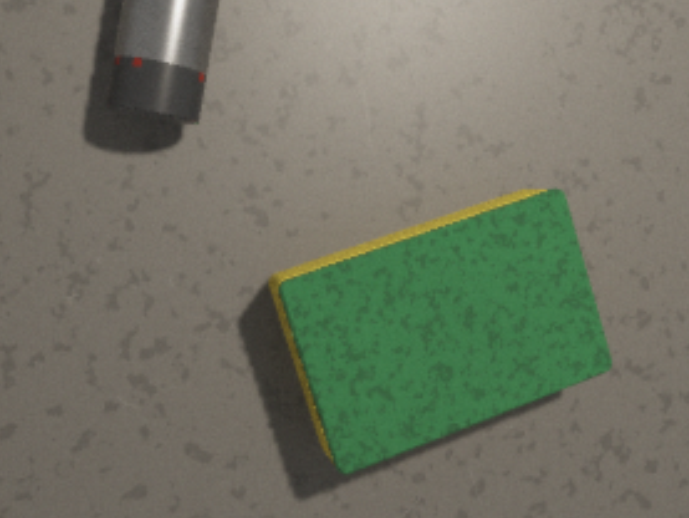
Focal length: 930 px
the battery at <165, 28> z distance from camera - 32 cm
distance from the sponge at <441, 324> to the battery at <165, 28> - 14 cm
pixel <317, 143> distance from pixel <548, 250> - 10 cm
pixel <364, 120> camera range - 37 cm
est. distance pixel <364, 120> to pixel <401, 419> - 12 cm
